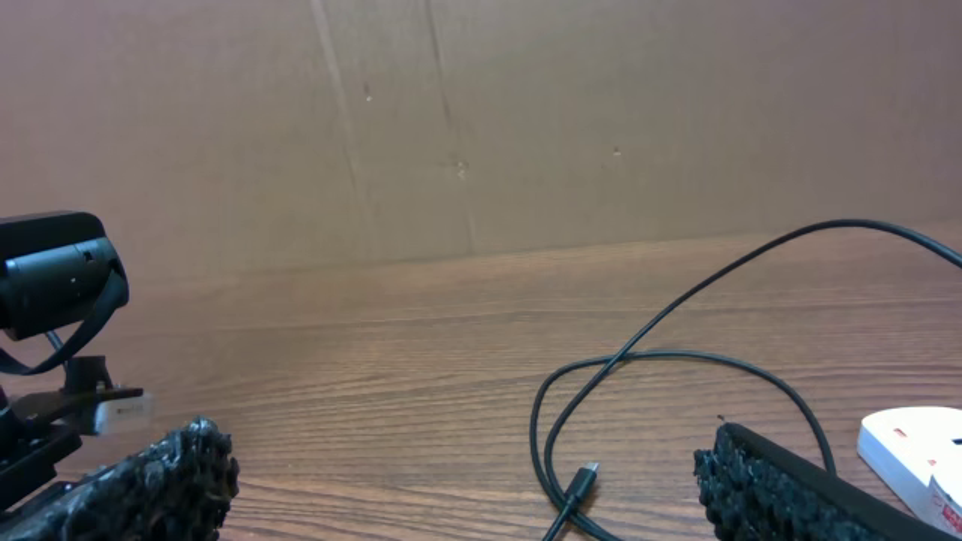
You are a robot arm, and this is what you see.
Relative to the jaws, the side-to-side position of the white adapter at pixel (910, 436) is 0.237 metres to the right.
The along-axis distance from the fingertips to the white adapter at pixel (910, 436) works out to 0.133 metres.
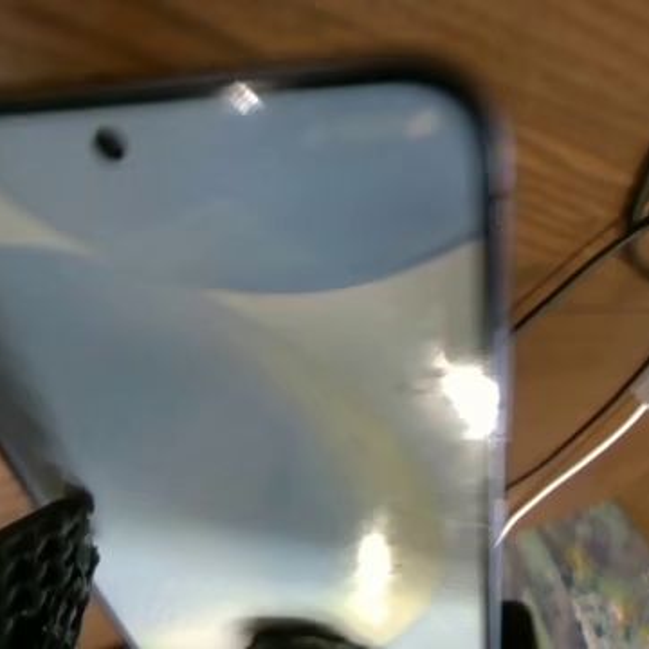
Relative to the jaws, the side-to-side position of the phone is 0.019 metres to the left.
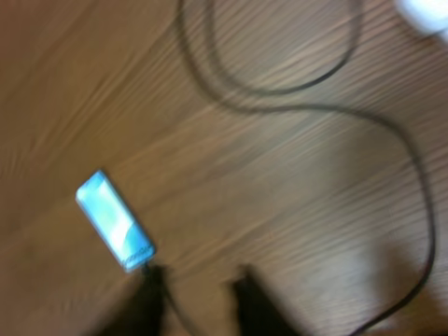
Relative to the jaws, the side-to-side position of the phone at pixel (114, 222) is 0.152 metres to the left.
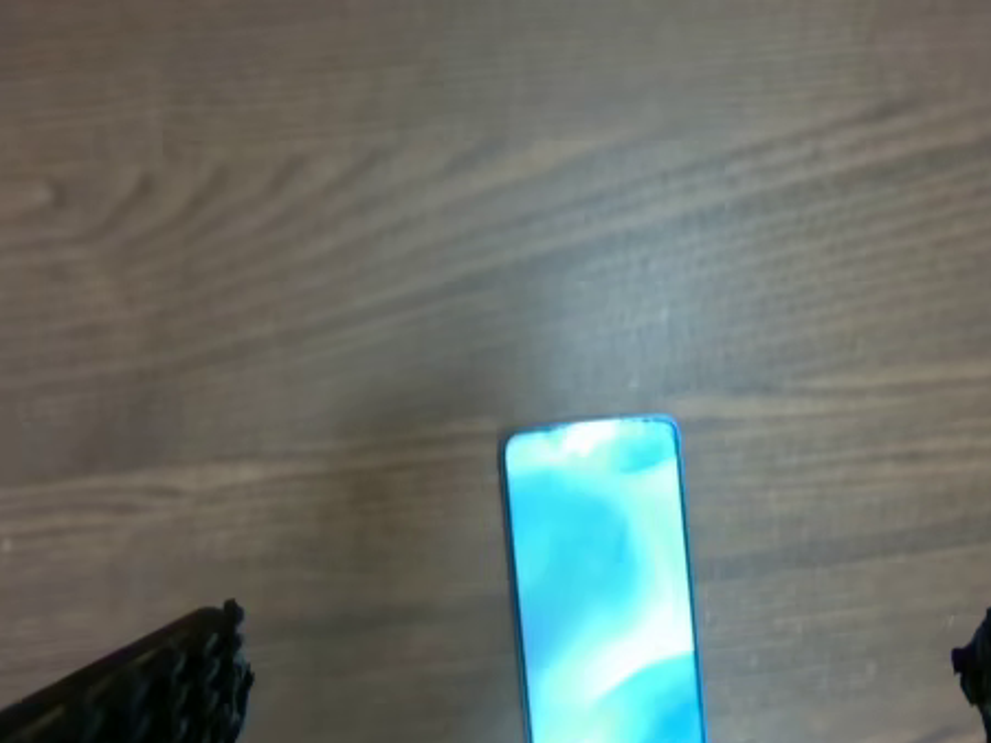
Relative to the jaws, the side-to-side position of the phone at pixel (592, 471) is 0.003 metres to the right.
